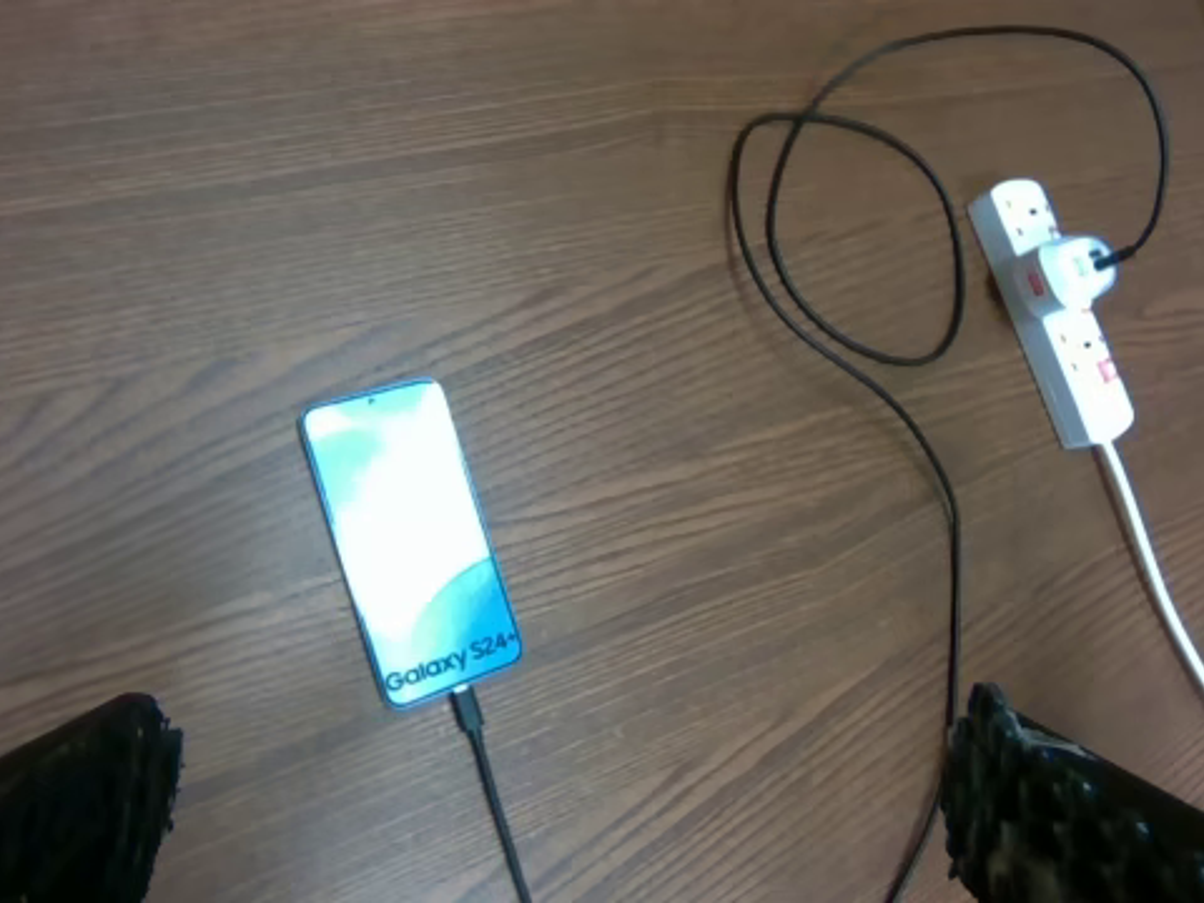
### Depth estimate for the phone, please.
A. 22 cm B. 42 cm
B.

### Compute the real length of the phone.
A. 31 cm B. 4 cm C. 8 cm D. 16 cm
D.

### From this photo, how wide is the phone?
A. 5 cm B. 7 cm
B.

